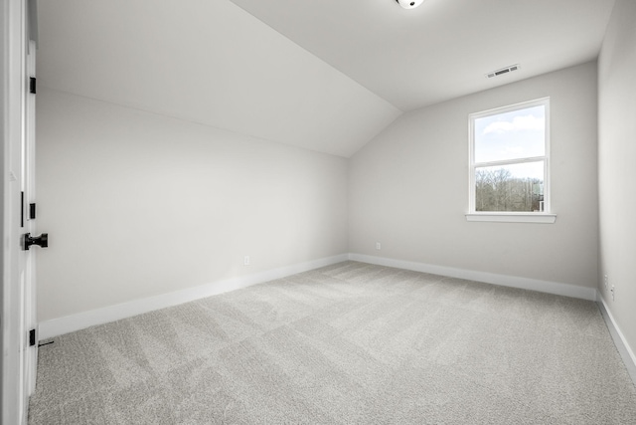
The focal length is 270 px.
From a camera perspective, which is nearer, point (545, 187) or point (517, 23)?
point (517, 23)

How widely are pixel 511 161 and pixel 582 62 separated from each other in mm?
1266

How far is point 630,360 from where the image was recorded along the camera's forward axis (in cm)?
180

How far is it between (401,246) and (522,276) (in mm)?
1709

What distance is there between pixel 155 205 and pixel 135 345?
1.42 m

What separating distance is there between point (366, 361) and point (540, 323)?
184 centimetres

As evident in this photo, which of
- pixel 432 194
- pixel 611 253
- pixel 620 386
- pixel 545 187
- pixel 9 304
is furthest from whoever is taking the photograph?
pixel 432 194

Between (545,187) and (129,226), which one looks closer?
(129,226)

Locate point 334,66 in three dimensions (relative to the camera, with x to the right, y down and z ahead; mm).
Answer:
(197, -1759, 3199)

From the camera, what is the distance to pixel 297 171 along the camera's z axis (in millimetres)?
4484

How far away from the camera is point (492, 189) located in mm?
3846

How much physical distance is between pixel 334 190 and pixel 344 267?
147 centimetres

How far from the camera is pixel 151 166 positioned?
2.87m

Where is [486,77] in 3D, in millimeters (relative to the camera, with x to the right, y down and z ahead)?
(2167, -1739, 3418)

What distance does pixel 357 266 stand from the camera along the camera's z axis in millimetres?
4883

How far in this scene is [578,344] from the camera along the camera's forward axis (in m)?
2.11

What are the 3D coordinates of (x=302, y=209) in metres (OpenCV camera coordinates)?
(-0.27, -0.05, 4.58)

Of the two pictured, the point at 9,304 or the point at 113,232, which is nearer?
the point at 9,304

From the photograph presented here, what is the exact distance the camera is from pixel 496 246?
3748 millimetres

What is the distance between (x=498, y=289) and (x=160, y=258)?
4.22 metres

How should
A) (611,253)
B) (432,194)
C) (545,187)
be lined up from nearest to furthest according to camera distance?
(611,253)
(545,187)
(432,194)

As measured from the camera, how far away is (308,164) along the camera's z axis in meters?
4.66

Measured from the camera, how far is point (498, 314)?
8.97ft
